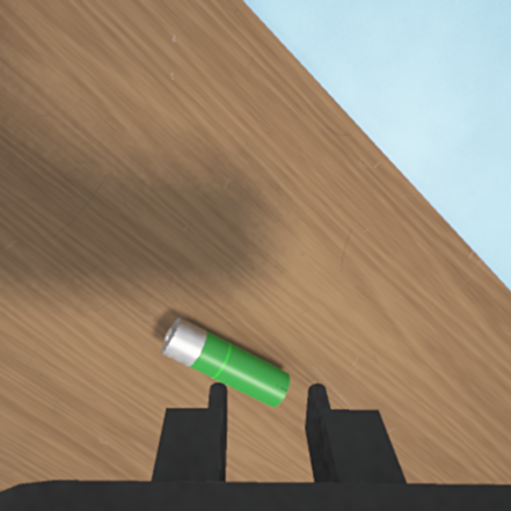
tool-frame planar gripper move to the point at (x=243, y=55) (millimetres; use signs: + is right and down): (-8, -107)
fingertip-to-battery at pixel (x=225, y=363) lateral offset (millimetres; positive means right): -16
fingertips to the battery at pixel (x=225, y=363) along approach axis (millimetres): 81
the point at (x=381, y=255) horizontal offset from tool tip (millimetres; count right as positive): 64
